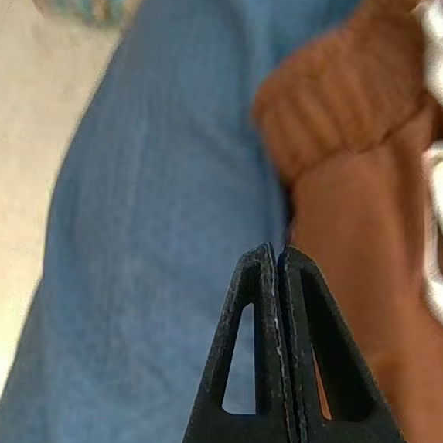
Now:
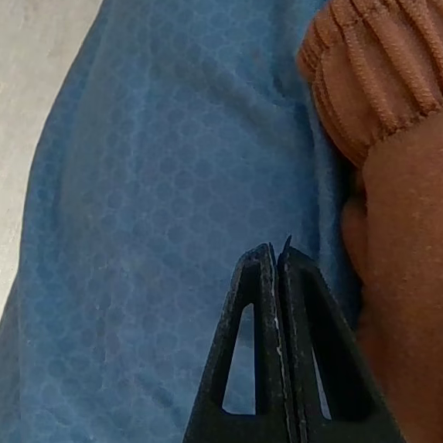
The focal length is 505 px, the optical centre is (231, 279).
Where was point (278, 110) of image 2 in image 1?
[244, 149]
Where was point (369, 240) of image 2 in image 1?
[309, 245]
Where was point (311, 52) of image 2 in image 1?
[264, 107]
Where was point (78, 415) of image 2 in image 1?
[89, 387]
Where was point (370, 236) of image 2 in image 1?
[310, 243]
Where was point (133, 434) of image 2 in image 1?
[132, 401]
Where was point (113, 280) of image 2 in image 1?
[117, 281]
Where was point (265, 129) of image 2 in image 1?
[234, 164]
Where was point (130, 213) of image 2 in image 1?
[130, 229]
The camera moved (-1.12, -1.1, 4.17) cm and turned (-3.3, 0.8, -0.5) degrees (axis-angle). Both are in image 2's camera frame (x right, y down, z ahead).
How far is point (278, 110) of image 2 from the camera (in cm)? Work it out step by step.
In image 1: (244, 149)
Lens distortion: small
Corrected for the turn = (244, 149) rotated by (3.3, -0.8, 0.5) degrees = (238, 118)
Shift in x = 238 − 278 = -40 px
Pixels from centre = 238 − 231 = 7 px
Depth = (focal length × move right − pixels from centre × move ahead) ÷ shift = (505 × (-1.12) − 7 × 4.17) ÷ (-40) = (-565.6 − 29.19) ÷ (-40) = -594.79 ÷ (-40) = 14.9 cm
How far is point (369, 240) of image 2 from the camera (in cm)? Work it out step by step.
In image 1: (309, 245)
Lens distortion: small
Corrected for the turn = (309, 245) rotated by (3.3, -0.8, 0.5) degrees = (303, 216)
Shift in x = 303 − 369 = -66 px
Pixels from centre = 303 − 231 = 72 px
Depth = (focal length × move right − pixels from centre × move ahead) ÷ shift = (505 × (-1.12) − 72 × 4.17) ÷ (-66) = (-565.6 − 300.24) ÷ (-66) = -865.84 ÷ (-66) = 13.1 cm
